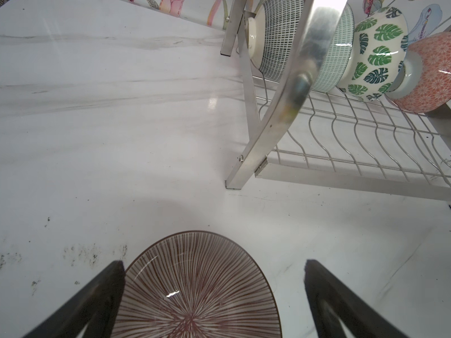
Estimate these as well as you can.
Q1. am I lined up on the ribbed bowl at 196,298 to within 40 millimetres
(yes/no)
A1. no

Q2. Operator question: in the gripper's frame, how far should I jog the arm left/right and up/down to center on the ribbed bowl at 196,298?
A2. It's 1.5 centimetres to the left and 8.3 centimetres down.

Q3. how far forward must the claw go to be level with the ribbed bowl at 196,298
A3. The ribbed bowl at 196,298 is 3.6 centimetres ahead.

